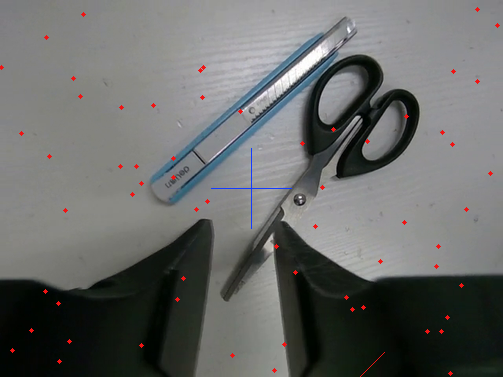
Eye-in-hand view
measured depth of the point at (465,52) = 18.6 centimeters
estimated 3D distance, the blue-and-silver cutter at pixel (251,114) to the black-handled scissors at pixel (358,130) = 6.2 centimeters
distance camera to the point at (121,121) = 15.9 centimeters
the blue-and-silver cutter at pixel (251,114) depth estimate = 16.7 centimeters
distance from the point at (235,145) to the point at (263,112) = 2.4 centimeters
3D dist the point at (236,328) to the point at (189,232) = 8.6 centimeters
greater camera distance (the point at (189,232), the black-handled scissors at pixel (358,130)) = the black-handled scissors at pixel (358,130)
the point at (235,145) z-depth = 16.6 centimeters
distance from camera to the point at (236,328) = 18.0 centimeters
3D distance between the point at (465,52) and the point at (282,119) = 12.3 centimeters
